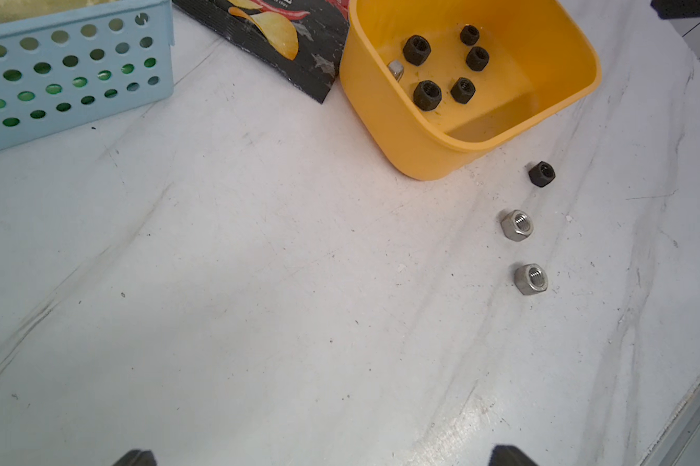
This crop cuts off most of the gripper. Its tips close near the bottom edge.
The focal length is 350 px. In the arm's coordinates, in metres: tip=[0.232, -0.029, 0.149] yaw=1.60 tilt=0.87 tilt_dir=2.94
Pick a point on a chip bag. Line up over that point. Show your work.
Chip bag: pixel (272, 12)
Spot straight below the gripper: (250, 430)
Gap right in the picture ~ -0.003 m
Gap up in the picture ~ 0.314 m
Picture right, in the arm's axes = (cos(yaw), sin(yaw)) = (cos(1.60), sin(1.60)) = (-0.029, 1.000)
Picture up, in the arm's axes = (-sin(yaw), cos(yaw)) = (-1.000, -0.029)
Move = gap right * picture right + gap up * picture up = -0.003 * (-0.029, 1.000) + 0.314 * (-1.000, -0.029) = (-0.314, -0.012) m
Goal = tip + move = (0.232, -0.029) + (-0.314, -0.012) = (-0.082, -0.041) m
Length of the move = sqrt((-0.314)**2 + (-0.012)**2) = 0.314 m
Lined up before the move (within 0.02 m)? 0.314 >= 0.02, so no
